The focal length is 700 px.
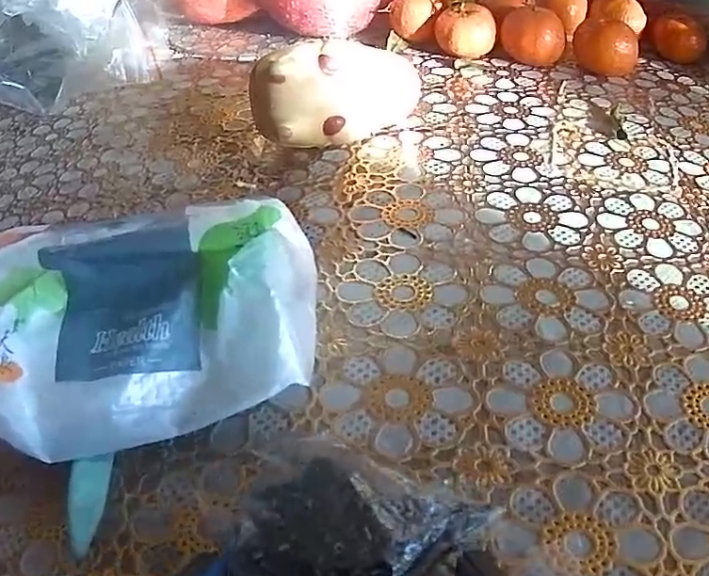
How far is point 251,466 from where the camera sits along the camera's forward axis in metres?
0.19

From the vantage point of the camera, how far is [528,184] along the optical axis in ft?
0.96

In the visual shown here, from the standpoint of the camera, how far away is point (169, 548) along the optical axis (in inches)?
6.88

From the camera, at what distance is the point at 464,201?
11.15 inches

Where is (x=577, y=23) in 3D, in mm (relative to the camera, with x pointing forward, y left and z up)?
(397, -135, 167)

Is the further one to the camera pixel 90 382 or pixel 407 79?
pixel 407 79

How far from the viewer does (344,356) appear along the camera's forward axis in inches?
8.80

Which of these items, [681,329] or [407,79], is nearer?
[681,329]

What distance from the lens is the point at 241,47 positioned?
42.9cm

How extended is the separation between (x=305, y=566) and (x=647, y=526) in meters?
0.10

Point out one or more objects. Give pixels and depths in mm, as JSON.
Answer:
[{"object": "potato-shaped toy", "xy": [330, 88], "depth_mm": 292}, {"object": "dark pouch", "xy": [135, 339], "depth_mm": 193}]

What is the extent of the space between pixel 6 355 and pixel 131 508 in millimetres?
57

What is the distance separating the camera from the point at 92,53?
0.39 meters

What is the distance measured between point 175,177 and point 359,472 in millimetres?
209

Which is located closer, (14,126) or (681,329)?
(681,329)

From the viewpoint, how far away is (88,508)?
175mm

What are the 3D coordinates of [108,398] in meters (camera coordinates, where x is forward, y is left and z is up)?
(0.187, 0.069, -0.030)

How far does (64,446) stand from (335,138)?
0.597ft
